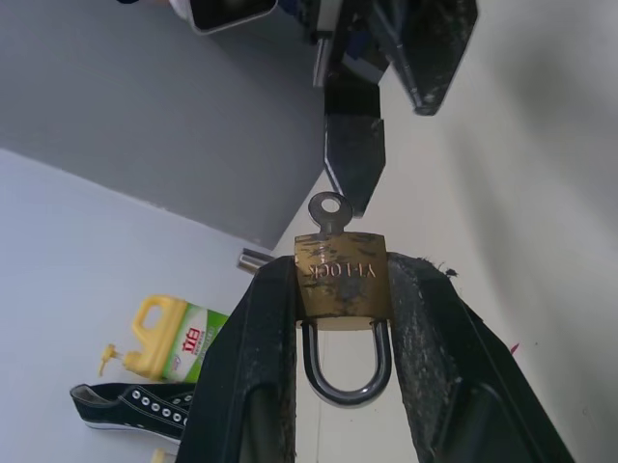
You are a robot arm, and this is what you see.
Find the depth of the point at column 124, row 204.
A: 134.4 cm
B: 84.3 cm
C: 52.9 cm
B
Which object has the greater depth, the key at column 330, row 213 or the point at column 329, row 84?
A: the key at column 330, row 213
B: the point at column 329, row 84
B
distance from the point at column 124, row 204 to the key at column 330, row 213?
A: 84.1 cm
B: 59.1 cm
A
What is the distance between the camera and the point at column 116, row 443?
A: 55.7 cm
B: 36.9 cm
A
